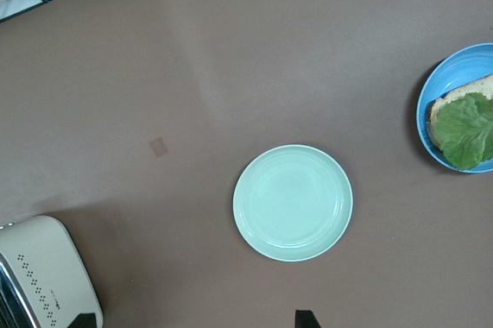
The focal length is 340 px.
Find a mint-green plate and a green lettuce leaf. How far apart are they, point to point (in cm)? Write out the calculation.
Mint-green plate: pixel (292, 204), depth ≈ 57.5 cm
Green lettuce leaf: pixel (463, 128), depth ≈ 51.3 cm
Gap in the image plane ≈ 27.9 cm
Depth gap = 57.5 - 51.3 = 6.2 cm
Straight-line distance = √(gap in the image plane² + depth gap²) = √(27.9² + 6.2²) = 28.6 cm
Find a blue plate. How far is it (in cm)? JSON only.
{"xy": [469, 64], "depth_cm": 52.6}
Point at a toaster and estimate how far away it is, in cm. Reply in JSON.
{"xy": [18, 281], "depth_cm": 44.4}
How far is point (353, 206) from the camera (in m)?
0.578
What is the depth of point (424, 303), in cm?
59.9
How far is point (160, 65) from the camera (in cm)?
55.5
